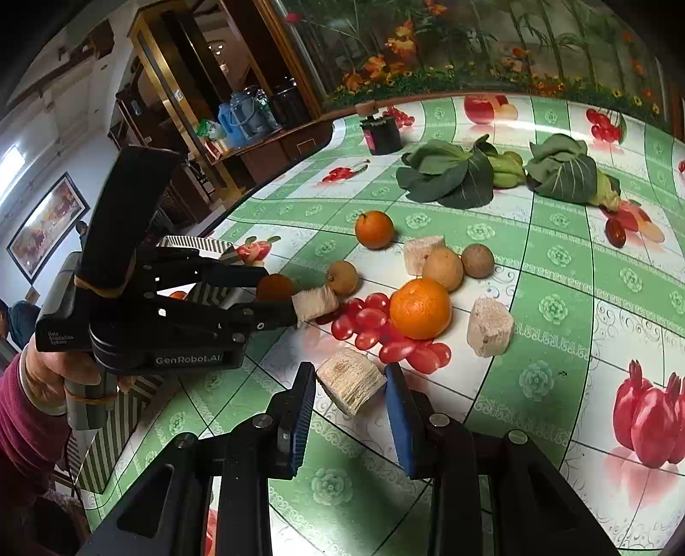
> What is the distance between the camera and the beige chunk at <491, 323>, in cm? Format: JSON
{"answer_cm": 11.8}
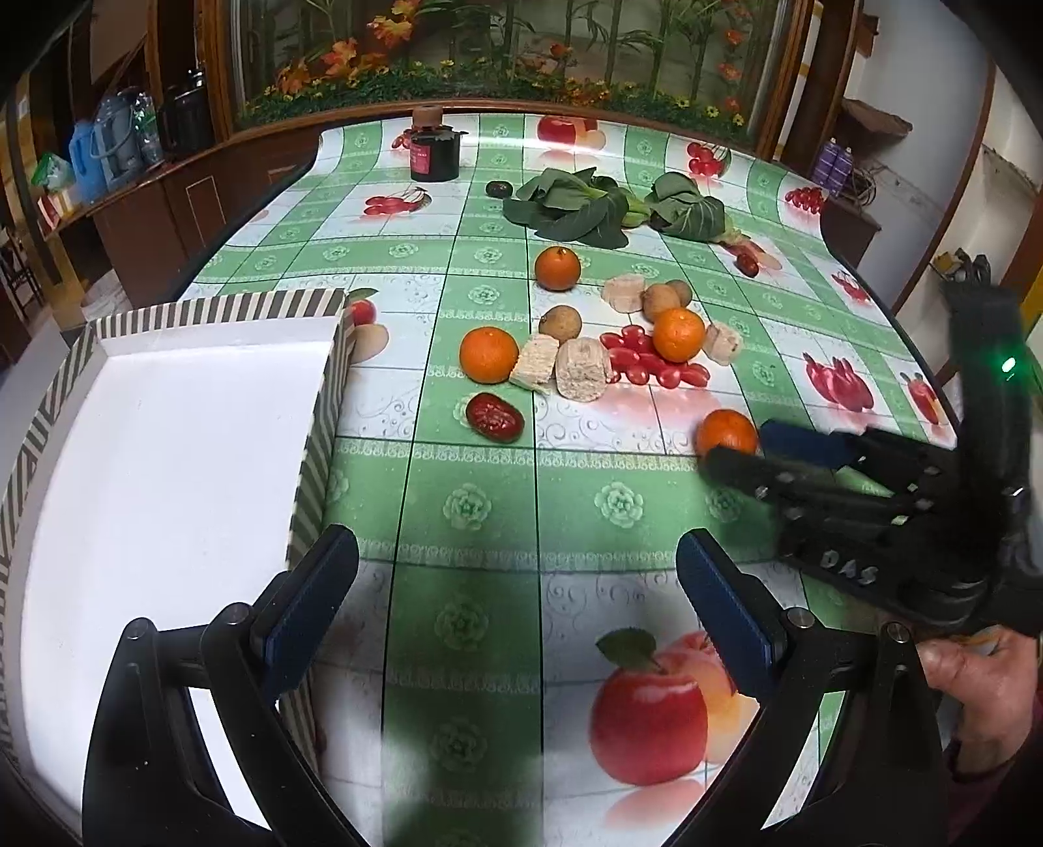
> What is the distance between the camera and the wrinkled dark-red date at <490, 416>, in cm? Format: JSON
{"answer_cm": 18.2}
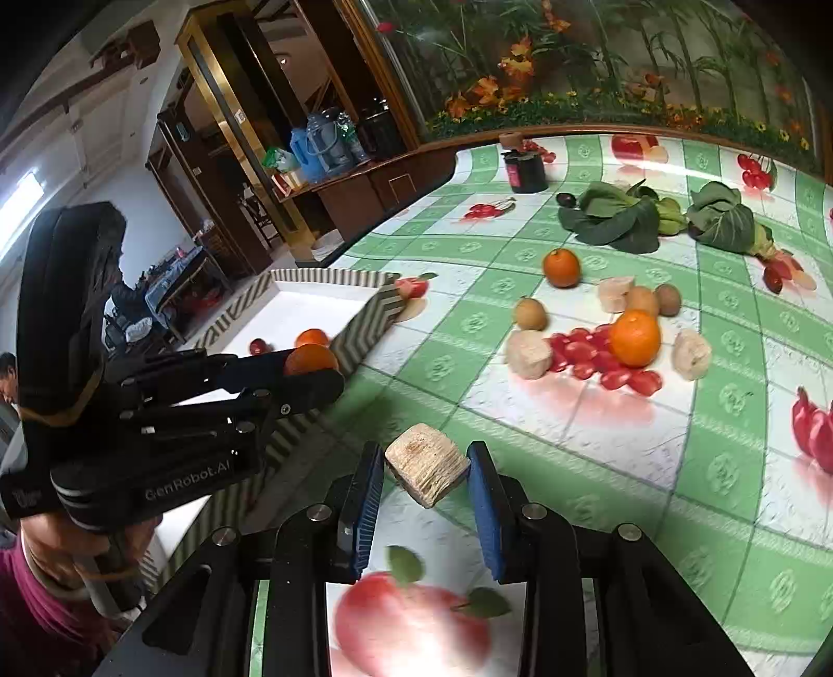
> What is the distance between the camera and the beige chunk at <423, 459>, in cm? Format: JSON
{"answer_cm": 11.2}
